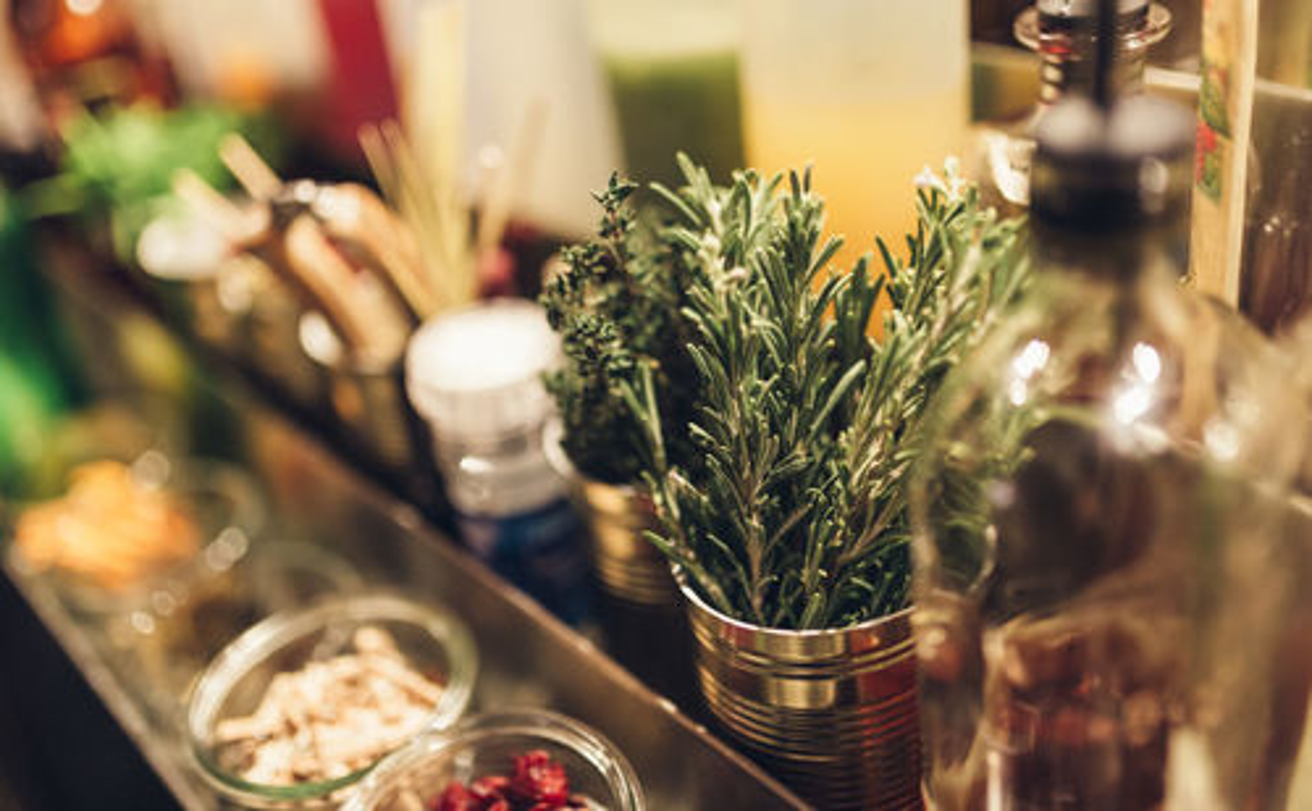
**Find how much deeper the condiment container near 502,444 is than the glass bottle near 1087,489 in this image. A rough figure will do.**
213 mm

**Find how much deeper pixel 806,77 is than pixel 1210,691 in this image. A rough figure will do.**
111 mm

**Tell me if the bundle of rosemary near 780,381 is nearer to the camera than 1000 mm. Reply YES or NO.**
YES

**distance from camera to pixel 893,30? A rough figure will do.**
559 mm

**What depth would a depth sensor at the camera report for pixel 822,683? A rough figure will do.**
514 mm

